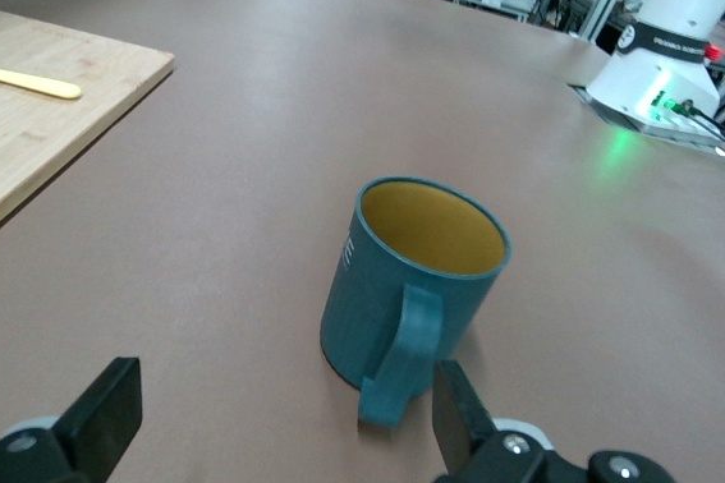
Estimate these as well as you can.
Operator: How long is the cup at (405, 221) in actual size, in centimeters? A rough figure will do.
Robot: I make the cup at (405, 221) about 12 cm.
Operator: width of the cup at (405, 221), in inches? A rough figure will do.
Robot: 3 in
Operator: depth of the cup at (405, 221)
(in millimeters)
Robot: 288 mm.
